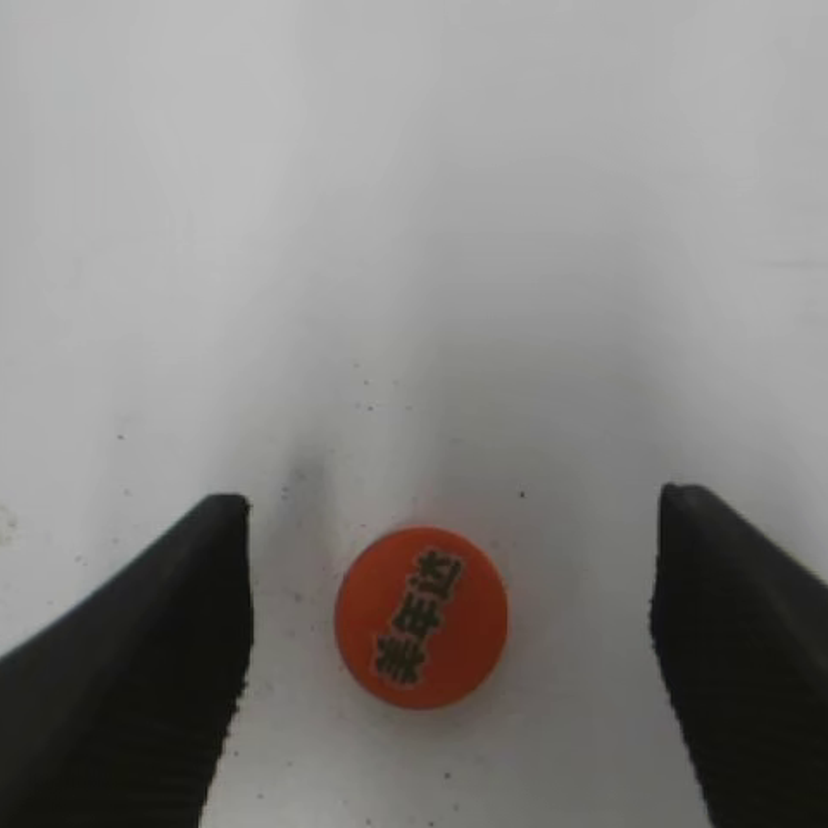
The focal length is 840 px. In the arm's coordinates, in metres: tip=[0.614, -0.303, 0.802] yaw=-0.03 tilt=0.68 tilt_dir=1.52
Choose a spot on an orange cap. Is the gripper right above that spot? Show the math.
Orange cap: pixel (423, 614)
Where the gripper would land: (452, 566)
Gap right in the picture ≈ -0.005 m
Gap up in the picture ≈ -0.007 m
Picture right, in the arm's axes = (cos(yaw), sin(yaw)) = (cos(-0.03), sin(-0.03)) = (1.000, -0.030)
Picture up, in the arm's axes = (-sin(yaw), cos(yaw)) = (0.030, 1.000)
Move = gap right × picture right + gap up × picture up = -0.005 × (1.000, -0.030) + (-0.007) × (0.030, 1.000) = (-0.005, -0.007) m
Target = tip + move = (0.614, -0.303) + (-0.005, -0.007) = (0.609, -0.310) m
Distance to move = √((-0.005)² + (-0.007)²) = 0.009 m
Lined up (within 0.02 m)? 0.009 < 0.02, so yes
